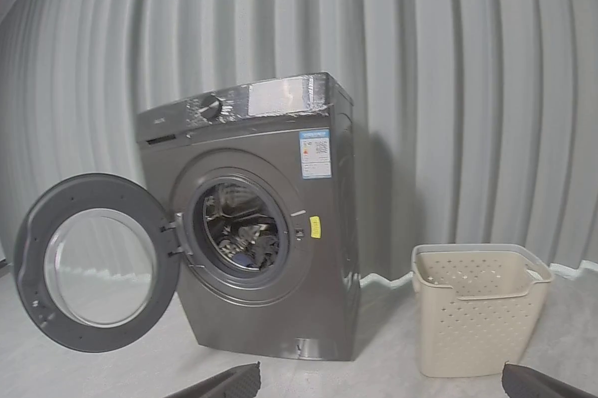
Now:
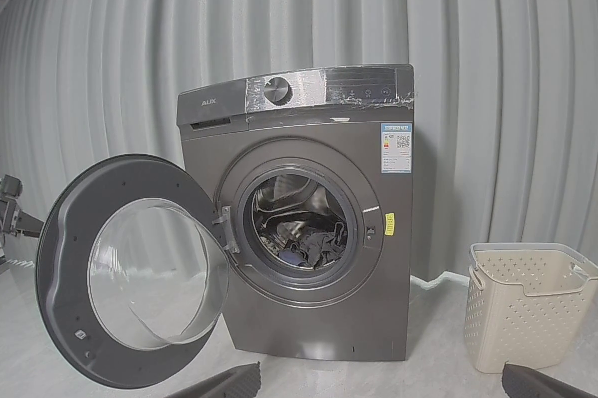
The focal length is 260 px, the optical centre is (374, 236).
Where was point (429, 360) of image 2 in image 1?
[375, 362]
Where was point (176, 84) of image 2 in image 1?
[152, 97]
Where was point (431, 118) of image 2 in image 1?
[387, 122]
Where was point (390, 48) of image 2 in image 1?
[344, 54]
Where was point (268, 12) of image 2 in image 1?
[233, 26]
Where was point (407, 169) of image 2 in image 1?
[327, 174]
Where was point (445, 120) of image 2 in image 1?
[401, 122]
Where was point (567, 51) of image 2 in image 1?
[532, 45]
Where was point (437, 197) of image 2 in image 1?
[396, 200]
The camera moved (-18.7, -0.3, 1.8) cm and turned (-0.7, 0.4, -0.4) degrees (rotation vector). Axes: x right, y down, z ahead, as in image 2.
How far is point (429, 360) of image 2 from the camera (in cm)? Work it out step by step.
In image 1: (375, 362)
Lens distortion: too large to triangulate
Depth by eye ≈ 81.2 cm
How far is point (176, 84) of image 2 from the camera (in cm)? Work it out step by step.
In image 1: (152, 97)
Lens distortion: too large to triangulate
Depth by eye ≈ 92.8 cm
